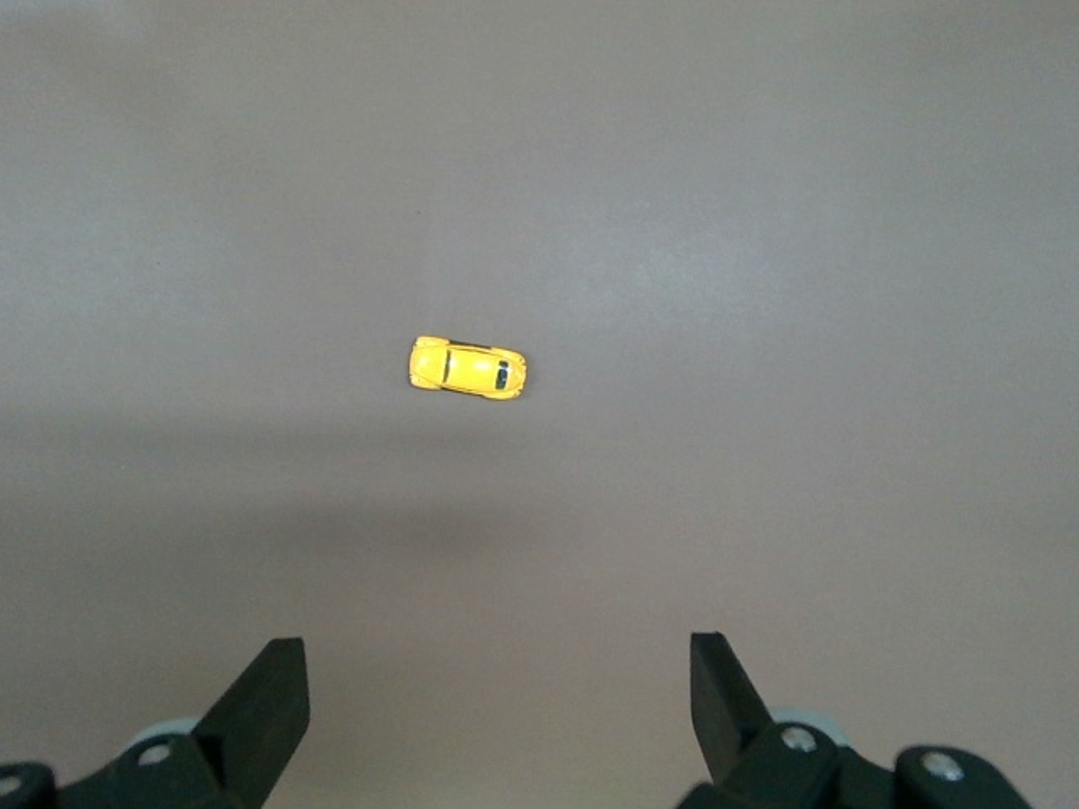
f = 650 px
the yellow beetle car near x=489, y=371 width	4.2 centimetres
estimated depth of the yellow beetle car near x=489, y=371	57.9 centimetres
